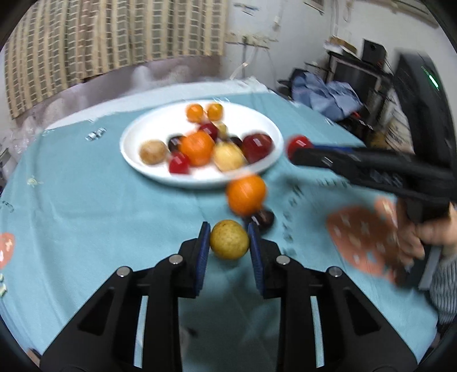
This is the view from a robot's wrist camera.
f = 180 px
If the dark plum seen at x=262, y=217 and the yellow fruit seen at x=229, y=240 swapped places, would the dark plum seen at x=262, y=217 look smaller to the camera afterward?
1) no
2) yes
1)
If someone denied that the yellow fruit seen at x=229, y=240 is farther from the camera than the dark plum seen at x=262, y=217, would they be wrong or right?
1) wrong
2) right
2)
